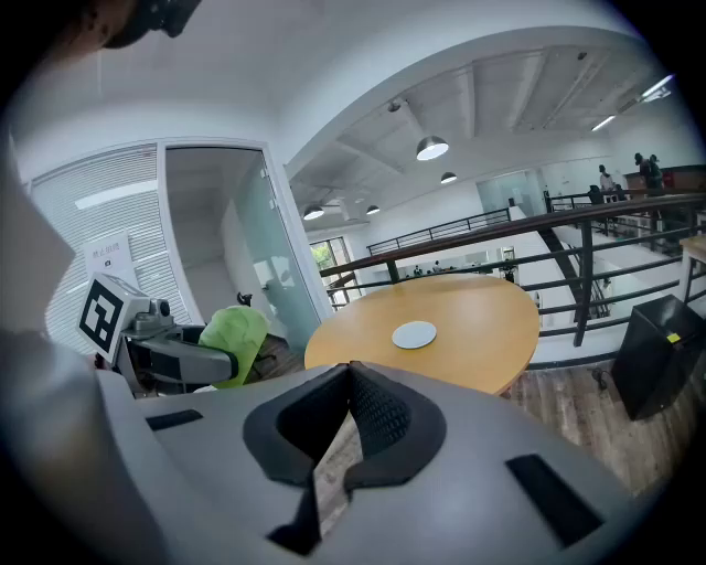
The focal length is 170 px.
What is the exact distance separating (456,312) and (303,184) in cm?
499.0

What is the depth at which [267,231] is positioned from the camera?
169.0 cm

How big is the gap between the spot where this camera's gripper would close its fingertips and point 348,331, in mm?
692

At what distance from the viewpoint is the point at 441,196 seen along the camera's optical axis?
5.709 metres

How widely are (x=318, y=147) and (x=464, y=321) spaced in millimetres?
1877

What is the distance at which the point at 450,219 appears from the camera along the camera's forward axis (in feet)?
18.997

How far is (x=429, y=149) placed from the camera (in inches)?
80.39

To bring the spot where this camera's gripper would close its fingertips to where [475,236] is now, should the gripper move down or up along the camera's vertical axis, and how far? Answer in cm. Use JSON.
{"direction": "up", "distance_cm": 30.8}

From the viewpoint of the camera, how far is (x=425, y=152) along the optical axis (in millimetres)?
2139

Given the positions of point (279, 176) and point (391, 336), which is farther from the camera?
point (279, 176)

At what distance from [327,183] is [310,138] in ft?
13.106

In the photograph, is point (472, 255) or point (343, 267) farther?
point (472, 255)

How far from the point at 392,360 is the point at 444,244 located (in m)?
0.882

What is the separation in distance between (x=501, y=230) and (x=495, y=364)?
2.918ft

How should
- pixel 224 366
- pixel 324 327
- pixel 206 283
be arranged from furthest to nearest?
pixel 206 283 → pixel 324 327 → pixel 224 366

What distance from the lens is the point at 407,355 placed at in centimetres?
47.3

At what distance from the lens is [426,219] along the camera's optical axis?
6322 mm

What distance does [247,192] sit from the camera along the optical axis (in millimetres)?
1712

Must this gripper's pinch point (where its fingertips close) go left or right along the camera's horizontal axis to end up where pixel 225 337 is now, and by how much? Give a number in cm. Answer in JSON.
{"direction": "left", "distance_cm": 11.5}

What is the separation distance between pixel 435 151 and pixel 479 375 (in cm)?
306.7

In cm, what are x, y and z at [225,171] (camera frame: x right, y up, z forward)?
(-150.7, 126.6, 150.8)

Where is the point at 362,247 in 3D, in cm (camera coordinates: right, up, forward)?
(52.0, 137.1, 766.4)

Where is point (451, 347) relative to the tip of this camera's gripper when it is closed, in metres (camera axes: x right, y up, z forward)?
(0.310, -0.158, 0.327)

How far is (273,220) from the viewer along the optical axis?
5.169 ft

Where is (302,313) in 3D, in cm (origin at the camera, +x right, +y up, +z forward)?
(-53.1, -40.5, 175.7)

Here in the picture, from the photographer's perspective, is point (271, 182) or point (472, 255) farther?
point (472, 255)

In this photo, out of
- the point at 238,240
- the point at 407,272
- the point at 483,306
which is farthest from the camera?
the point at 407,272
